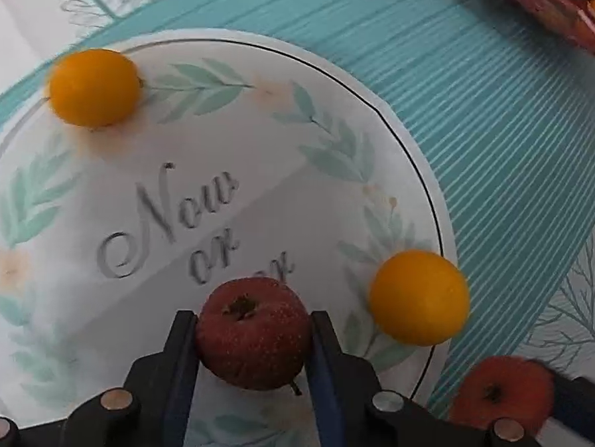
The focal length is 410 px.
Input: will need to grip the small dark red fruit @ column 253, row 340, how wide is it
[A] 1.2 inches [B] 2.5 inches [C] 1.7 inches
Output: [A] 1.2 inches
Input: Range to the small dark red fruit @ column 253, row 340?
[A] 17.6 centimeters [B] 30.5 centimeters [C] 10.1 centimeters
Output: [C] 10.1 centimeters
